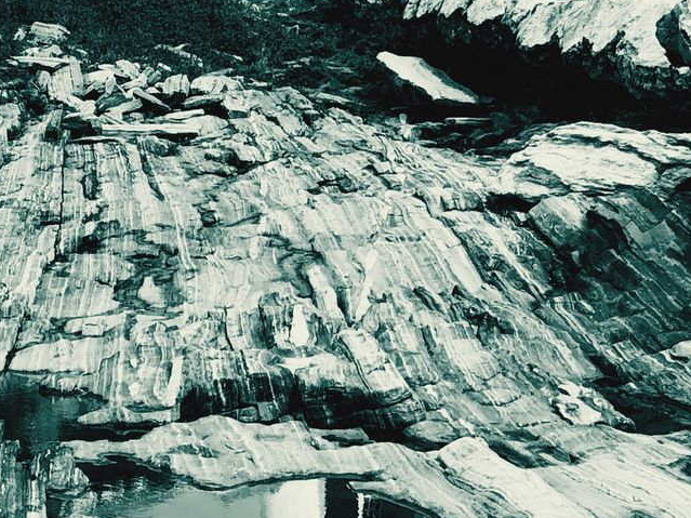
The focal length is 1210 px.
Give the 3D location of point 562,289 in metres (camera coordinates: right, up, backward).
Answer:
(3.22, -0.45, -17.89)

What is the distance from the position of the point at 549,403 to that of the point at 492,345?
157cm

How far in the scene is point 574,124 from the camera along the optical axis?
71.7ft

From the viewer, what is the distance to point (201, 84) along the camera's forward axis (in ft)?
82.0

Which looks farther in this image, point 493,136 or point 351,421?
point 493,136

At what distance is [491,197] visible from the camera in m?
19.6

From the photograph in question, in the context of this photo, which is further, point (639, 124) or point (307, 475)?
point (639, 124)

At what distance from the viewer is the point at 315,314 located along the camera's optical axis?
1646cm

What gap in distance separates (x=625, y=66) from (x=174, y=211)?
8279 millimetres

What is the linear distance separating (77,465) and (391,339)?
4.67 meters

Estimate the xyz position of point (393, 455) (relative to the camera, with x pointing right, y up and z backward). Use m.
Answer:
(0.54, -2.21, -13.70)

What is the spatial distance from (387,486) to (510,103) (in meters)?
13.7

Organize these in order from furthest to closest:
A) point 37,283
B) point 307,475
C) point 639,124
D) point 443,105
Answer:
point 443,105 → point 639,124 → point 37,283 → point 307,475

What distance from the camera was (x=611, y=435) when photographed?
46.3 feet

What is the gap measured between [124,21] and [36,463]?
19595 mm

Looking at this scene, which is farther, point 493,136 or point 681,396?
point 493,136

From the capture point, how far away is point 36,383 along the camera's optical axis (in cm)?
1494

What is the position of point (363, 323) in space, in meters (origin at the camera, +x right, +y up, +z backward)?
(0.25, -0.88, -16.45)

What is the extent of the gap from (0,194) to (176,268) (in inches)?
129

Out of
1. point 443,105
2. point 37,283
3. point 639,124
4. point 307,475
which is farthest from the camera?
point 443,105

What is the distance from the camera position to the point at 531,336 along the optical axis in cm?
1674

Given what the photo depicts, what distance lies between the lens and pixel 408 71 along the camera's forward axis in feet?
87.6

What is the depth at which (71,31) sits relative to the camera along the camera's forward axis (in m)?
28.4
